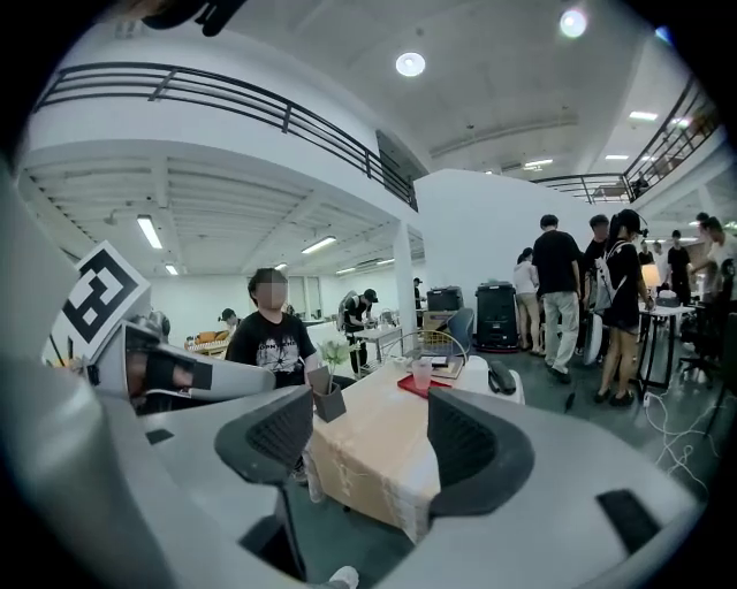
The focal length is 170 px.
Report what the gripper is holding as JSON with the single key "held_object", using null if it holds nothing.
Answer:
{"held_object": null}
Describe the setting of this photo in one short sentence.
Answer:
It is a large, white-walled indoor workspace with an upper level behind railings.
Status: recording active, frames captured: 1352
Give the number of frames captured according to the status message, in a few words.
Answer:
1352 frames
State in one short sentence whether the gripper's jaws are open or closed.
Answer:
The gripper's jaws are open.
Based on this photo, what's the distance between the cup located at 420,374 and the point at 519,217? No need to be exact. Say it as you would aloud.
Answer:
three hundred thirty centimetres
